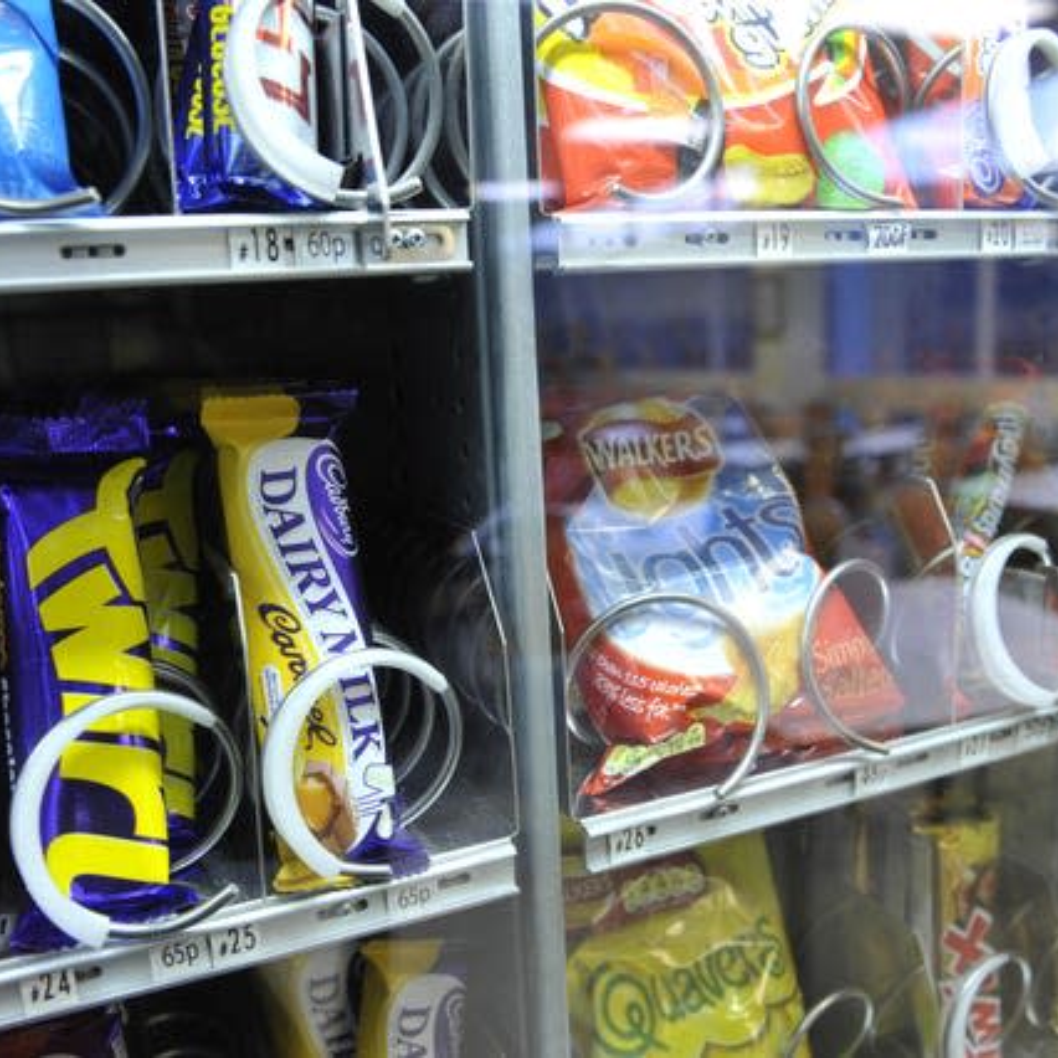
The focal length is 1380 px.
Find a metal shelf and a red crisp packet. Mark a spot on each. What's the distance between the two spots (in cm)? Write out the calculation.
Metal shelf: at (813, 237), depth ≈ 56.2 cm
Red crisp packet: at (709, 552), depth ≈ 63.0 cm
Offset across the image ≈ 13.3 cm
Depth offset = 63.0 − 56.2 = 6.8 cm
Straight-line distance = √(offset across the image² + depth offset²) = √(13.3² + 6.8²) = 14.9 cm
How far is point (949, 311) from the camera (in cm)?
79.9
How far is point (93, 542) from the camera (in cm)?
49.3
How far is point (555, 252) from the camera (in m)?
0.523
